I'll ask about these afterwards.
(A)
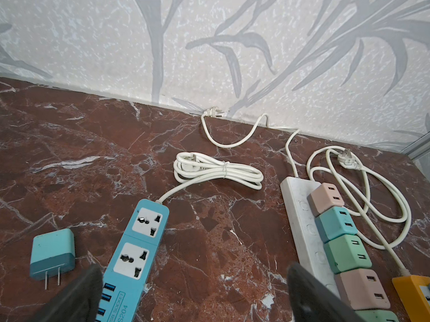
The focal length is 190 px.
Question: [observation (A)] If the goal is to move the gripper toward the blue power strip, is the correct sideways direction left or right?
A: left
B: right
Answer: A

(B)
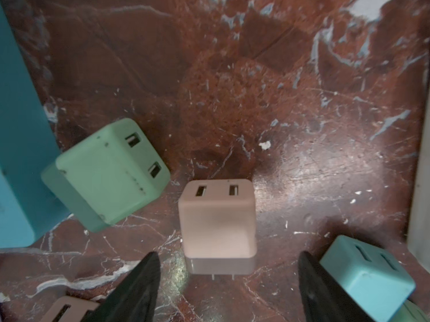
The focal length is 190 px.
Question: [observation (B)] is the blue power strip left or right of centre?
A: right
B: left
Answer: B

